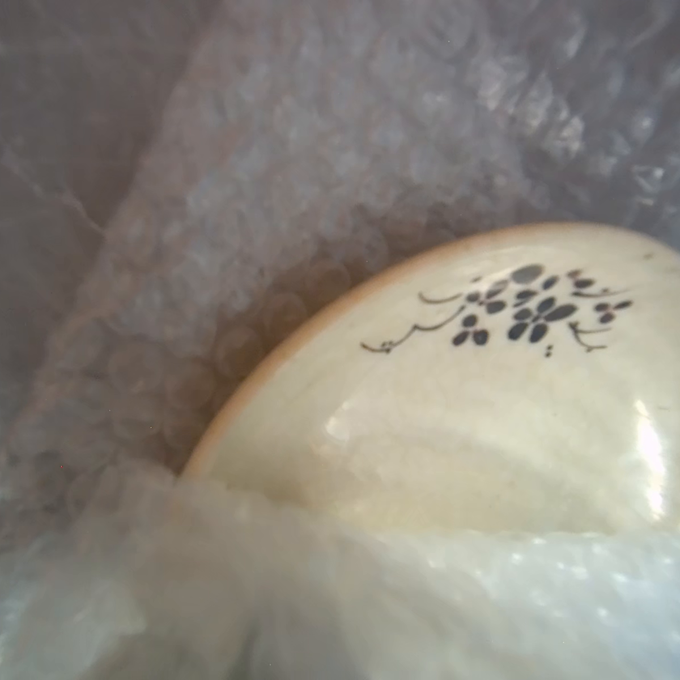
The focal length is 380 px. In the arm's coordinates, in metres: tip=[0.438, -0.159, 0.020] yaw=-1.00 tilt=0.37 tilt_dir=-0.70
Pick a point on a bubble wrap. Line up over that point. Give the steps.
Bubble wrap: pixel (367, 131)
Where the gripper would land: (289, 529)
Offset right in the picture ≈ 0.017 m
Offset up in the picture ≈ 0.089 m
Picture right, in the arm's axes = (cos(yaw), sin(yaw)) = (cos(-1.00), sin(-1.00)) = (0.540, -0.841)
Picture up, in the arm's axes = (-sin(yaw), cos(yaw)) = (0.841, 0.540)
Move = offset right × picture right + offset up × picture up = 0.017 × (0.540, -0.841) + 0.089 × (0.841, 0.540) = (0.084, 0.034) m
Goal = tip + move = (0.438, -0.159) + (0.084, 0.034) = (0.522, -0.125) m
Distance to move = √(0.084² + 0.034²) = 0.091 m
Lined up to begin with (within 0.02 m)? 0.091 ≥ 0.02, so no
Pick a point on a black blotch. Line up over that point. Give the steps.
Black blotch: pixel (526, 275)
Where the gripper would land: (289, 529)
Offset right in the picture ≈ 0.059 m
Offset up in the picture ≈ 0.061 m
Picture right, in the arm's axes = (cos(yaw), sin(yaw)) = (cos(-1.00), sin(-1.00)) = (0.540, -0.841)
Picture up, in the arm's axes = (-sin(yaw), cos(yaw)) = (0.841, 0.540)
Move = offset right × picture right + offset up × picture up = 0.059 × (0.540, -0.841) + 0.061 × (0.841, 0.540) = (0.083, -0.017) m
Goal = tip + move = (0.438, -0.159) + (0.083, -0.017) = (0.521, -0.176) m
Distance to move = √(0.083² + (-0.017)²) = 0.085 m
Lined up to begin with (within 0.02 m)? 0.085 ≥ 0.02, so no
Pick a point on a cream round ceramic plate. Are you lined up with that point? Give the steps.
Cream round ceramic plate: pixel (514, 388)
Where the gripper would land: (289, 529)
Offset right in the picture ≈ 0.070 m
Offset up in the picture ≈ 0.026 m
Picture right, in the arm's axes = (cos(yaw), sin(yaw)) = (cos(-1.00), sin(-1.00)) = (0.540, -0.841)
Picture up, in the arm's axes = (-sin(yaw), cos(yaw)) = (0.841, 0.540)
Move = offset right × picture right + offset up × picture up = 0.070 × (0.540, -0.841) + 0.026 × (0.841, 0.540) = (0.060, -0.045) m
Goal = tip + move = (0.438, -0.159) + (0.060, -0.045) = (0.498, -0.204) m
Distance to move = √(0.060² + (-0.045)²) = 0.075 m
Lined up (within 0.02 m)? 0.075 ≥ 0.02, so no
